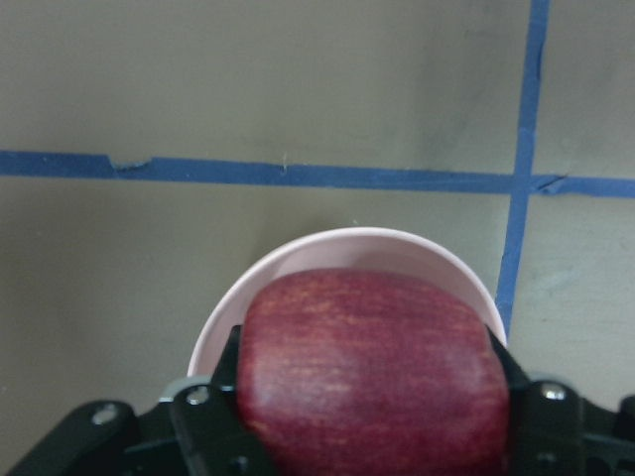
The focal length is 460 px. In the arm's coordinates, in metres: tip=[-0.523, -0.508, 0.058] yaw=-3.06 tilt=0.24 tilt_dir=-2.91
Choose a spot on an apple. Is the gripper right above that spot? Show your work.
Apple: at (371, 374)
Spot straight below the gripper: (359, 348)
Gap right in the image: about -0.010 m (measured in the arm's xy plane; from this camera angle, the point appears right of the landing spot)
Gap up in the image: about 0.013 m (measured in the arm's xy plane; from this camera angle, the point appears below the landing spot)
Image right, in the arm's axes = (cos(yaw), sin(yaw)) = (cos(-3.06), sin(-3.06)) = (-0.997, -0.082)
Image up, in the arm's axes = (-sin(yaw), cos(yaw)) = (0.082, -0.997)
Move = gap right * image right + gap up * image up = -0.010 * (-0.997, -0.082) + 0.013 * (0.082, -0.997) = (0.011, -0.012) m
Target = tip + move = (-0.523, -0.508) + (0.011, -0.012) = (-0.512, -0.520) m
Length of the move = sqrt(0.011^2 + (-0.012)^2) = 0.016 m
Lined up (within 0.02 m)? 0.016 < 0.02, so yes
